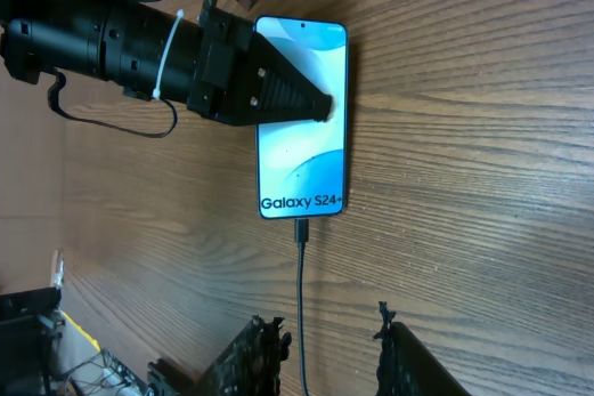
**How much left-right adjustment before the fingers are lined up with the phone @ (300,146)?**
Around 1.2 in to the left.

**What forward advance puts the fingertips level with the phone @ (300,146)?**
Estimated 8.9 in.

